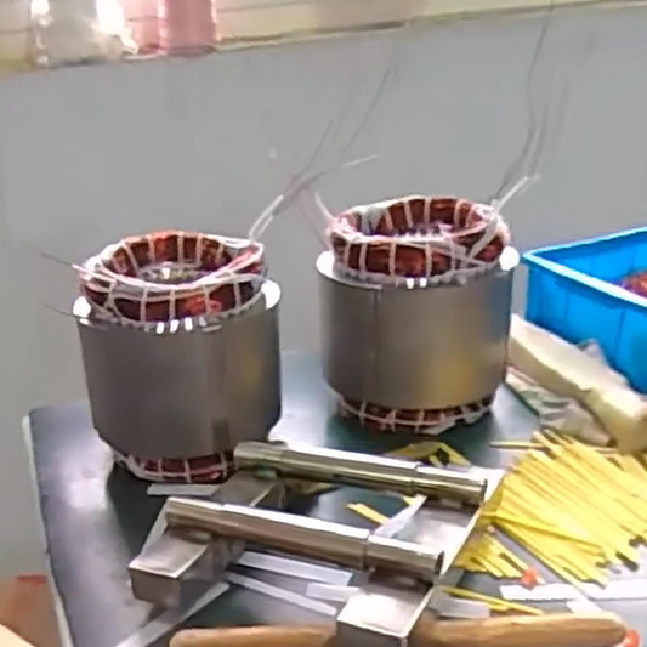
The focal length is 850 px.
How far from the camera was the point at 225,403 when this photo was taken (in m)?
0.663

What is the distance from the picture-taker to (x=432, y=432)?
28.15 inches

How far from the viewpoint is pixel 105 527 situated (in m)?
0.598

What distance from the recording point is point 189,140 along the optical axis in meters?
1.110

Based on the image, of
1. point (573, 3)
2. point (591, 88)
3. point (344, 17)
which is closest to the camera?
point (344, 17)

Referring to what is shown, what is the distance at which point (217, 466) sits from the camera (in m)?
0.646

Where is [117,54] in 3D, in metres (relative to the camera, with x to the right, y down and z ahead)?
(-0.263, -0.336, 1.097)

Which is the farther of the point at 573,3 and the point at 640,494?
the point at 573,3

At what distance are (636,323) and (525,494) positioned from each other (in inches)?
8.14

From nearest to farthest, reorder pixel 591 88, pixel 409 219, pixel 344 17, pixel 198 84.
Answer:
pixel 409 219
pixel 198 84
pixel 344 17
pixel 591 88

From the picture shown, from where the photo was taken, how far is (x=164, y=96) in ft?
3.611

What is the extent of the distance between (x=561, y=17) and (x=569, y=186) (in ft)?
1.310

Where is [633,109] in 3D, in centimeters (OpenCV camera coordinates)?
(52.7, -36.1, 163.1)

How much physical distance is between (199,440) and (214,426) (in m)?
0.016

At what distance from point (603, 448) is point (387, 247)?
0.754 ft

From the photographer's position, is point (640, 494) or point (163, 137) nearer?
point (640, 494)

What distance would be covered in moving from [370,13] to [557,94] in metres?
0.471

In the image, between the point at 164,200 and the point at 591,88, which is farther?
the point at 591,88

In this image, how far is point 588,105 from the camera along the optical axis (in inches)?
63.58

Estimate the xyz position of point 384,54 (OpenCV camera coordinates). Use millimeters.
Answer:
(79, -375, 1289)

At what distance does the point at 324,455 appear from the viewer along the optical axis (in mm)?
587

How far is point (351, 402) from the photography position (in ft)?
2.378

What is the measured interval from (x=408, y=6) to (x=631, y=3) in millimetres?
370
